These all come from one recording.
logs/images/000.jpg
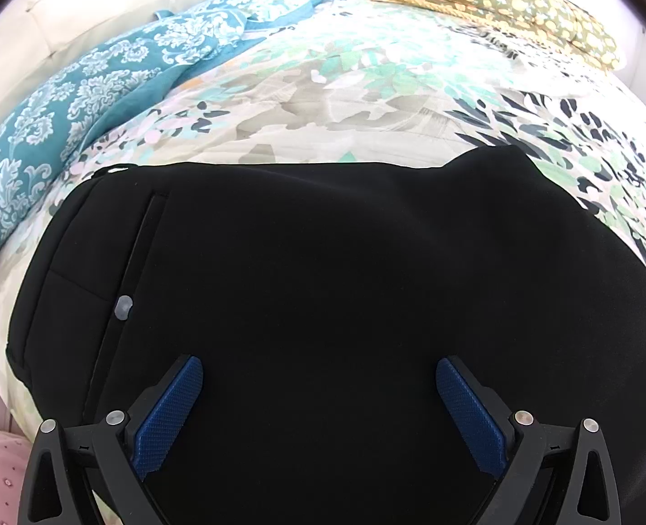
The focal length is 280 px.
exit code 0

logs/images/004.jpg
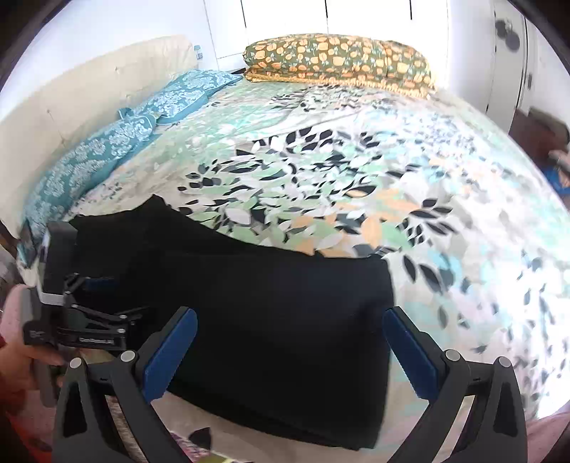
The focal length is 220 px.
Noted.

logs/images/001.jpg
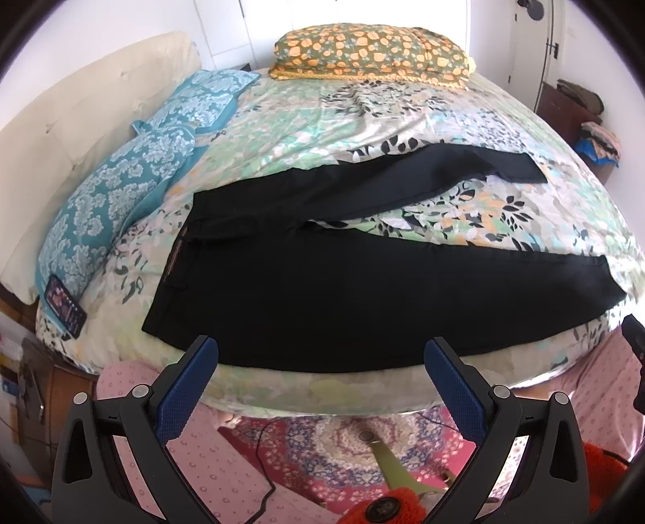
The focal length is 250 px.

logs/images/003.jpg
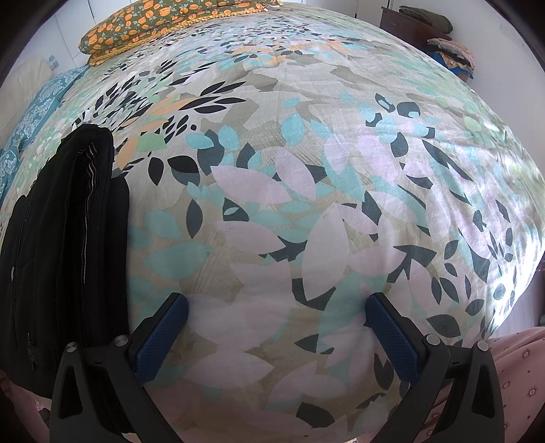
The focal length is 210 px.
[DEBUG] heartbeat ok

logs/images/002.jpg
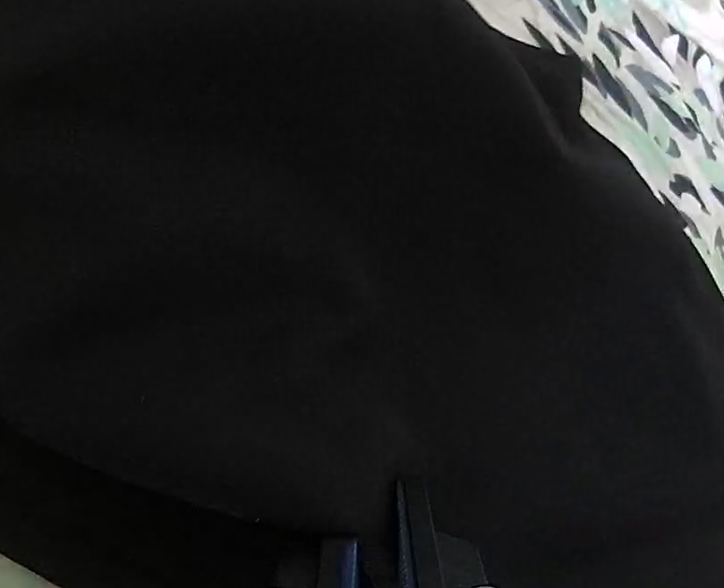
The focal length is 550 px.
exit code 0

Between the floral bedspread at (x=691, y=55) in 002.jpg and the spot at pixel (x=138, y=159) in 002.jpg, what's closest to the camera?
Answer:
The spot at pixel (x=138, y=159) in 002.jpg.
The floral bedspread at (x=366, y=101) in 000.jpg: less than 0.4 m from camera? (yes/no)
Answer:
Yes.
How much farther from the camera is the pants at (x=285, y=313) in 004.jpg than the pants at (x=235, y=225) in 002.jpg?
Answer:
0.062 m.
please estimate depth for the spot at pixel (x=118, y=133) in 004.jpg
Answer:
Approx. 0.562 m.
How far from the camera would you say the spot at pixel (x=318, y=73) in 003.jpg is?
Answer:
Approx. 0.208 m.
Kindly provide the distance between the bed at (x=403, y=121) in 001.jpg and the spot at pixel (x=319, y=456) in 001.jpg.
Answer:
Approx. 0.994 m.
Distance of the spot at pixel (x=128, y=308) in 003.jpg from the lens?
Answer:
Approx. 0.101 m.
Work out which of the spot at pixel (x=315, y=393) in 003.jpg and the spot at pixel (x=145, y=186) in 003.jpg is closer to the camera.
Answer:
The spot at pixel (x=315, y=393) in 003.jpg.
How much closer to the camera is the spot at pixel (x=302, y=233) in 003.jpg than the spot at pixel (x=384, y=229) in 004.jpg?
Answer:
0.145 m.
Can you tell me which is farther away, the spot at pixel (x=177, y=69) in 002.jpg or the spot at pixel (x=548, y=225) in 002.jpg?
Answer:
The spot at pixel (x=548, y=225) in 002.jpg.
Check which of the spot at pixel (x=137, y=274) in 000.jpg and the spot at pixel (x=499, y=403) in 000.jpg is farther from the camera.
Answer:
The spot at pixel (x=137, y=274) in 000.jpg.
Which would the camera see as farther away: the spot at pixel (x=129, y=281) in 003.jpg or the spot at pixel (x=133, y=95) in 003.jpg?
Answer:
The spot at pixel (x=133, y=95) in 003.jpg.
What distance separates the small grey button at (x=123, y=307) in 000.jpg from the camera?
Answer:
Approx. 0.098 m.
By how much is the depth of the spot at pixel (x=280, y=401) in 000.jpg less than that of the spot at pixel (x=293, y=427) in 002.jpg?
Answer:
0.039 m.
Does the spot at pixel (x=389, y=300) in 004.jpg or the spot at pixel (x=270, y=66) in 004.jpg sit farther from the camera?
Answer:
The spot at pixel (x=270, y=66) in 004.jpg.
